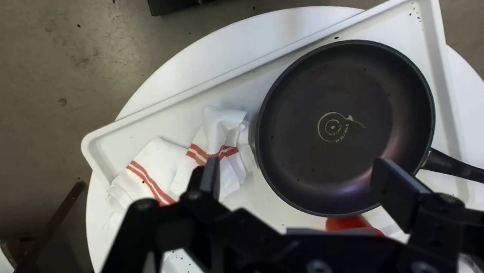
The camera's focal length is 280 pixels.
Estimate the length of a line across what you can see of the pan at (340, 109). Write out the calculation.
Actual size ≈ 29.6 cm
Edges: (255, 151), (434, 106)
Apparent size = √((434 - 255)² + (151 - 106)²) = 185 px
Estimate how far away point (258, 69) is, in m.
0.497
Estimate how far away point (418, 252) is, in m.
0.079
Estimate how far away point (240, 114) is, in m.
0.456
